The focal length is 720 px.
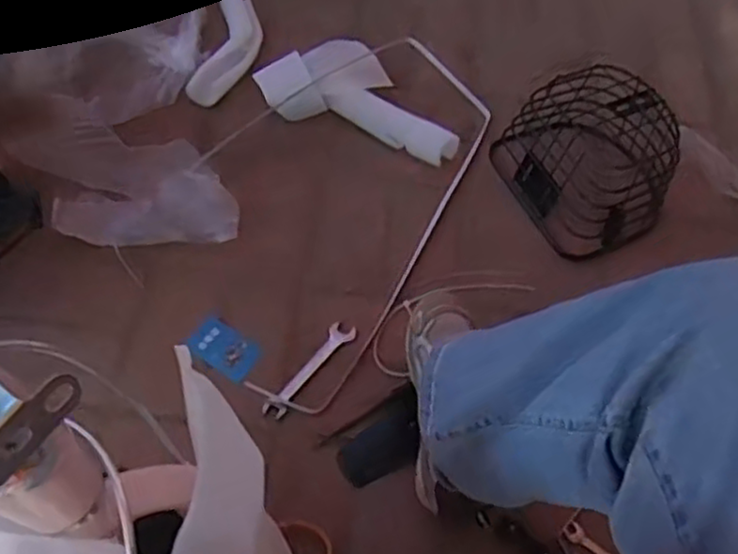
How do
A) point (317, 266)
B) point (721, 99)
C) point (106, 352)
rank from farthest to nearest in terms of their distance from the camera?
1. point (721, 99)
2. point (317, 266)
3. point (106, 352)

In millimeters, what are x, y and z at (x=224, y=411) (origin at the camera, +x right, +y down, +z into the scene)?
(-90, 84, 447)

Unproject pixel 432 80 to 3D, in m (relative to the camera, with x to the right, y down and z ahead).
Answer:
(0.099, -0.307, 1.114)

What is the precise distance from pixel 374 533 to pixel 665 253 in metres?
0.591

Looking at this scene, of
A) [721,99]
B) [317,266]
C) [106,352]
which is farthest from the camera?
[721,99]

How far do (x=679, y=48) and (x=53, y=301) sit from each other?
1.080 m

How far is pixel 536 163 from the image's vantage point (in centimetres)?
99.9

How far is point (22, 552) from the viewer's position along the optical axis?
1.231 ft

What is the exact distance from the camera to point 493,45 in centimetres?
123.9

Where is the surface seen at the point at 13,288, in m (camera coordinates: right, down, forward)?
(-0.423, 0.014, 0.852)

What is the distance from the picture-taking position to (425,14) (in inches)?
50.81

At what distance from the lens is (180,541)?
40.9 cm

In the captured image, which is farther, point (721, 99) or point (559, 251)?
point (721, 99)

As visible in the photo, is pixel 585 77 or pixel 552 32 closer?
pixel 585 77

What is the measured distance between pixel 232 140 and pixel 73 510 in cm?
72.1

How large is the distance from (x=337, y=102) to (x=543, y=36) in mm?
431

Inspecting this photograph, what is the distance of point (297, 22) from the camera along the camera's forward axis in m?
1.269

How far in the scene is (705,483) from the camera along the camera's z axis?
1.195 feet

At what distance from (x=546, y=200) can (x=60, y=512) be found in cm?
78.2

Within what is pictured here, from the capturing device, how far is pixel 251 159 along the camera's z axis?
3.330 ft

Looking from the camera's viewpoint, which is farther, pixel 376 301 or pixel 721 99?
pixel 721 99

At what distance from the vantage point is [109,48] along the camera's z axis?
1.086m

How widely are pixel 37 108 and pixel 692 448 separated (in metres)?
0.959
